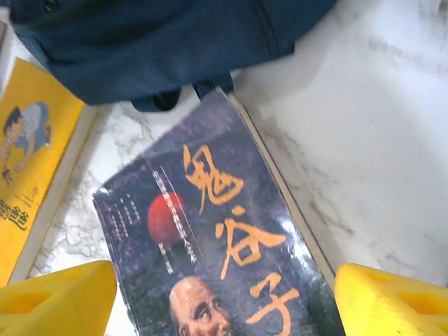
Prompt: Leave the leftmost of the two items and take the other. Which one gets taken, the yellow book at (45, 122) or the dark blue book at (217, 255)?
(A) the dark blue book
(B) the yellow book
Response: A

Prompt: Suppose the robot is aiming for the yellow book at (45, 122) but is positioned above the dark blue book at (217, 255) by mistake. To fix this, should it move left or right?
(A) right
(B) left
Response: B

